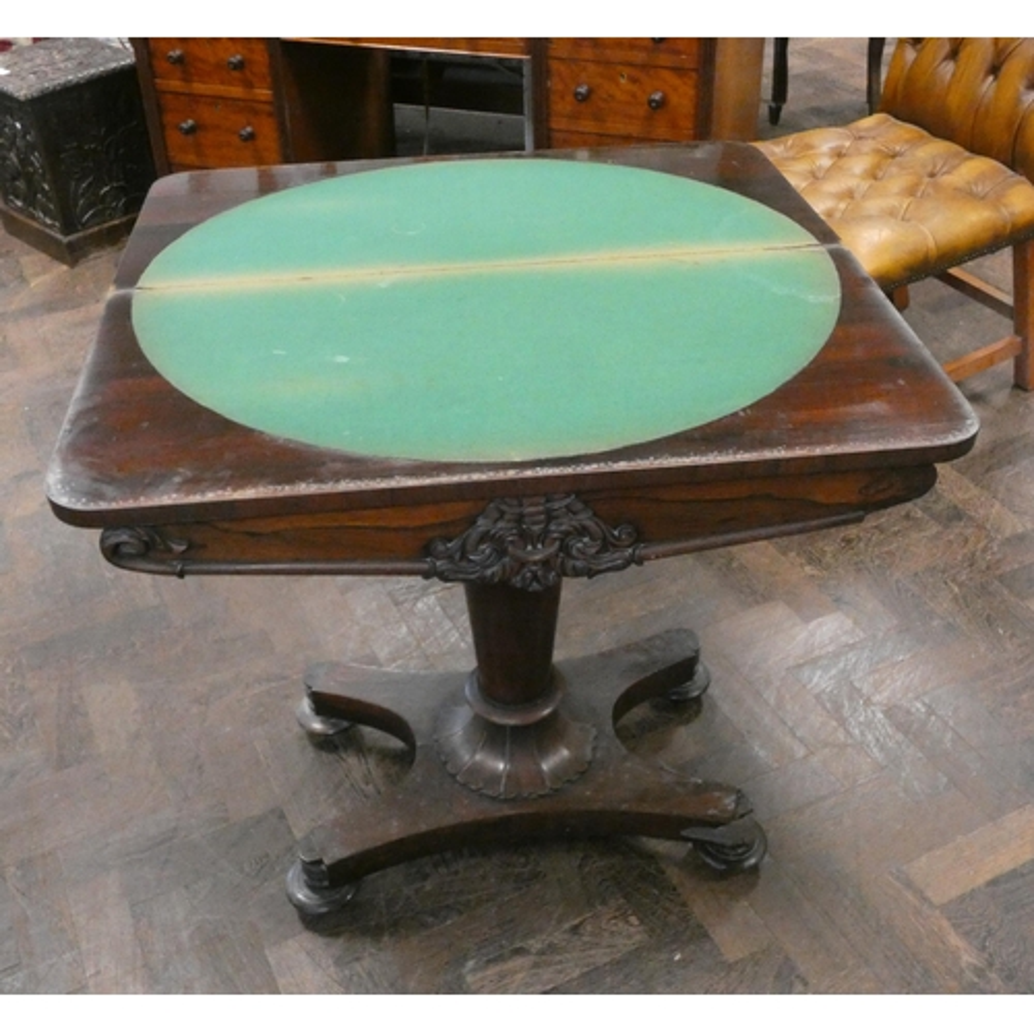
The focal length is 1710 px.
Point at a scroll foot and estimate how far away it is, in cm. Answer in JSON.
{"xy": [728, 844], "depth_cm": 218.0}
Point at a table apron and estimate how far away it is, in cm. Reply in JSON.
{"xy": [518, 528], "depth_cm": 167.3}
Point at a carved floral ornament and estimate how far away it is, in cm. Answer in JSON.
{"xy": [534, 544], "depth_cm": 168.3}
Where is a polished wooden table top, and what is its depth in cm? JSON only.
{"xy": [284, 478], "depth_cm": 161.0}
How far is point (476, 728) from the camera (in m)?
2.263
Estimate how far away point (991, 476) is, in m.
2.962
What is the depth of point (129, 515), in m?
1.590
